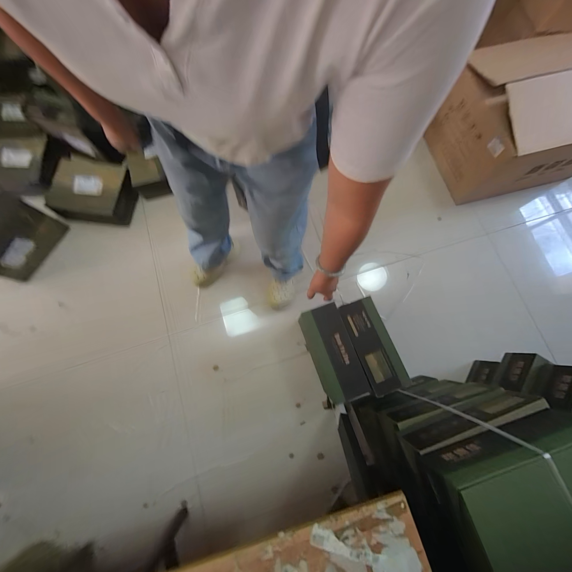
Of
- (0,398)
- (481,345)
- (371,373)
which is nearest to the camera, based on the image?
(371,373)

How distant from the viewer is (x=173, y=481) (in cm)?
100.1

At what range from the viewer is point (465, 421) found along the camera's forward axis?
0.61 m

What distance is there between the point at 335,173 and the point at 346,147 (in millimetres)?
81

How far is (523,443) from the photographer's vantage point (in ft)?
1.56

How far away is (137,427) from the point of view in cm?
106.3

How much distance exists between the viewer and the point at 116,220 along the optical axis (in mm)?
1191

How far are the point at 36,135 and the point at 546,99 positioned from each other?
7.979ft

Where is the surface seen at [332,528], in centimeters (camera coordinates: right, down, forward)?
(6.3, 32.8, 33.6)

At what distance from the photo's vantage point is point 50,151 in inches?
49.61

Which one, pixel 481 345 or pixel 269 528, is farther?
pixel 481 345

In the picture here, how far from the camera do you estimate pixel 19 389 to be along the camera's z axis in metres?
1.09

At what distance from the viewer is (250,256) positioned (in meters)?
1.19

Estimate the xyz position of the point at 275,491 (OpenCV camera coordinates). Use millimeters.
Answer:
(-41, 790, 959)

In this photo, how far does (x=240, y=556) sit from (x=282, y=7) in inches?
22.40

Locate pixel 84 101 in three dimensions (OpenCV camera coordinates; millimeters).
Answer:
(-362, -331, 448)

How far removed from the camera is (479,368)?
1.05 metres

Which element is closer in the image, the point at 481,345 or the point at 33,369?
the point at 33,369

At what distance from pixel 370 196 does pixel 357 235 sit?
0.08m

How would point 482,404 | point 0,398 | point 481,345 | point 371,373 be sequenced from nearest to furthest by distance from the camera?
point 482,404 → point 371,373 → point 0,398 → point 481,345

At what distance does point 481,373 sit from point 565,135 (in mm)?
1043

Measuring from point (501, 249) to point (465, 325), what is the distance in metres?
0.43
